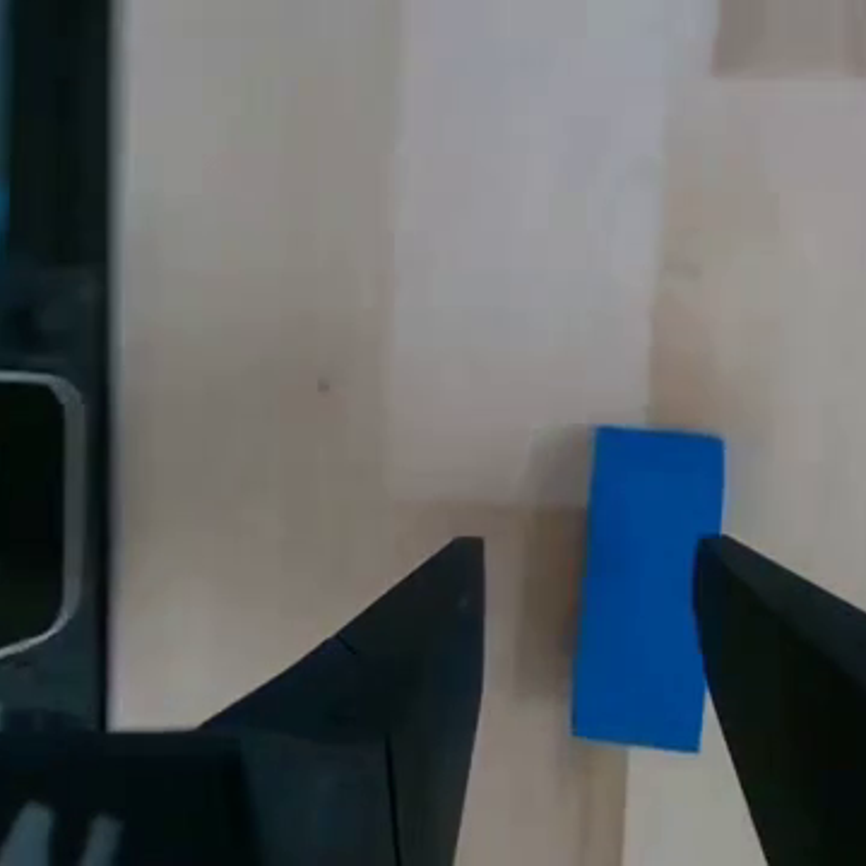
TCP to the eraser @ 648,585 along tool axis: 14 mm
